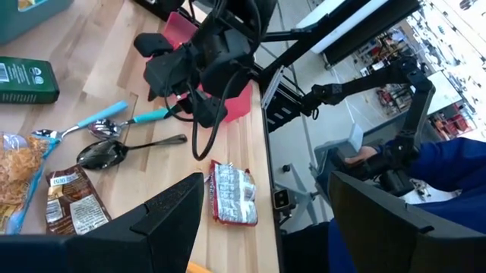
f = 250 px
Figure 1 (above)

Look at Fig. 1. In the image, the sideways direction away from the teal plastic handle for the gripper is right.
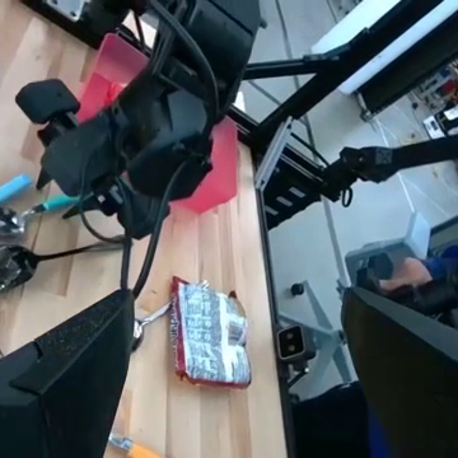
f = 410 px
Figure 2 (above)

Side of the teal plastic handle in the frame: left.
